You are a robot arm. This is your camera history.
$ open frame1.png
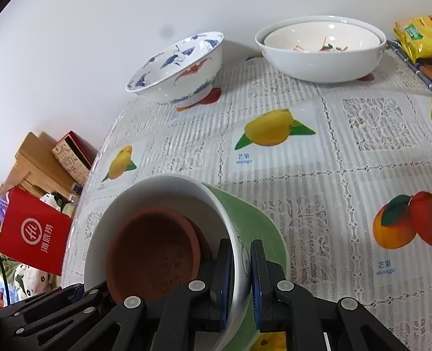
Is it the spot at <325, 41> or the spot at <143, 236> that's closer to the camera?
The spot at <143, 236>.
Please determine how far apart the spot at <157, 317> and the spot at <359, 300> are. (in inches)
5.5 inches.
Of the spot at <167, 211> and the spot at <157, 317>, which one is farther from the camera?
The spot at <167, 211>.
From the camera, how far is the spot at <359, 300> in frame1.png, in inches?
4.1 inches.
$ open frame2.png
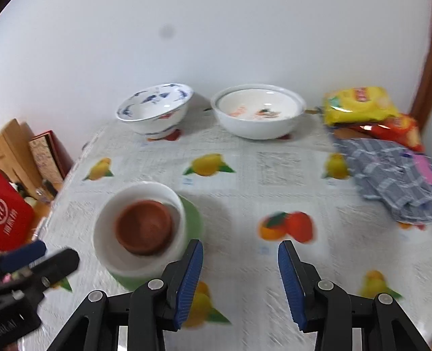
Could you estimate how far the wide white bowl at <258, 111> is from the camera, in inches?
19.1 inches.
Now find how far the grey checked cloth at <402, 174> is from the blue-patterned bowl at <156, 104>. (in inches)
23.2 inches.
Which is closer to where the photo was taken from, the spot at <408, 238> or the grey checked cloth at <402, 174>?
The spot at <408, 238>.
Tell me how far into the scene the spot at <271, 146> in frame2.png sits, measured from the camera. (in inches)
15.5 inches.
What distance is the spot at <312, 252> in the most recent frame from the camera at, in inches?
9.7 inches.
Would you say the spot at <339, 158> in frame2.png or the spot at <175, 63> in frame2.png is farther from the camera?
The spot at <175, 63> in frame2.png.
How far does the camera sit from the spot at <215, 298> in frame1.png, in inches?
2.7 inches.
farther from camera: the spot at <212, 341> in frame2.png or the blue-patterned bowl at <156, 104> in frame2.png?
The blue-patterned bowl at <156, 104> in frame2.png.
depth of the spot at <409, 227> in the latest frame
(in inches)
9.3 inches.
